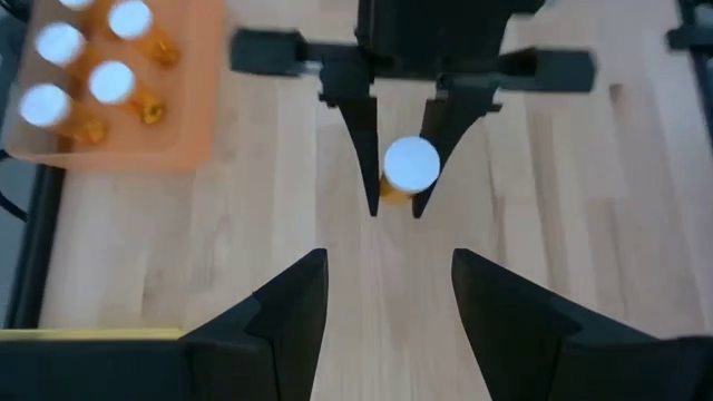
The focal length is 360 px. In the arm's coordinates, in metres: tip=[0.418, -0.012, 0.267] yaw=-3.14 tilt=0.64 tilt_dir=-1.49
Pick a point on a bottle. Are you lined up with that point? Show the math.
Bottle: pixel (48, 109)
Going straight down, the gripper lands at: (385, 298)
Offset right in the picture ≈ -0.339 m
Offset up in the picture ≈ 0.184 m
Picture right, in the arm's axes = (cos(yaw), sin(yaw)) = (cos(-3.14), sin(-3.14)) = (-1.000, -0.002)
Picture up, in the arm's axes = (-sin(yaw), cos(yaw)) = (0.002, -1.000)
Move = offset right × picture right + offset up × picture up = -0.339 × (-1.000, -0.002) + 0.184 × (0.002, -1.000) = (0.339, -0.183) m
Goal = tip + move = (0.418, -0.012) + (0.339, -0.183) = (0.757, -0.195) m
Distance to move = √(0.339² + (-0.183)²) = 0.385 m
Lined up (within 0.02 m)? 0.385 ≥ 0.02, so no
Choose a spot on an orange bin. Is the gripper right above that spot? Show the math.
Orange bin: pixel (192, 81)
Going straight down, the gripper lands at: (385, 298)
Offset right in the picture ≈ -0.196 m
Offset up in the picture ≈ 0.215 m
Picture right, in the arm's axes = (cos(yaw), sin(yaw)) = (cos(-3.14), sin(-3.14)) = (-1.000, -0.002)
Picture up, in the arm's axes = (-sin(yaw), cos(yaw)) = (0.002, -1.000)
Move = offset right × picture right + offset up × picture up = -0.196 × (-1.000, -0.002) + 0.215 × (0.002, -1.000) = (0.196, -0.215) m
Goal = tip + move = (0.418, -0.012) + (0.196, -0.215) = (0.614, -0.227) m
Distance to move = √(0.196² + (-0.215)²) = 0.291 m
Lined up (within 0.02 m)? 0.291 ≥ 0.02, so no
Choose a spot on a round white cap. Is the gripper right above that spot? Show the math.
Round white cap: pixel (412, 163)
Going straight down, the gripper lands at: (385, 298)
Offset right in the picture ≈ 0.012 m
Offset up in the picture ≈ 0.053 m
Picture right, in the arm's axes = (cos(yaw), sin(yaw)) = (cos(-3.14), sin(-3.14)) = (-1.000, -0.002)
Picture up, in the arm's axes = (-sin(yaw), cos(yaw)) = (0.002, -1.000)
Move = offset right × picture right + offset up × picture up = 0.012 × (-1.000, -0.002) + 0.053 × (0.002, -1.000) = (-0.012, -0.053) m
Goal = tip + move = (0.418, -0.012) + (-0.012, -0.053) = (0.406, -0.065) m
Distance to move = √((-0.012)² + (-0.053)²) = 0.054 m
Lined up (within 0.02 m)? 0.054 ≥ 0.02, so no
